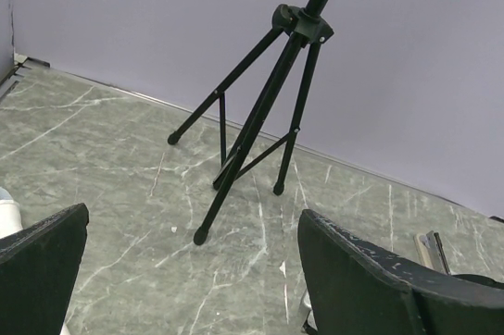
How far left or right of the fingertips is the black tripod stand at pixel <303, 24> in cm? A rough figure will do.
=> Right 11 cm
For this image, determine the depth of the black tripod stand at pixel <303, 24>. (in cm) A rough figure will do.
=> Around 39 cm
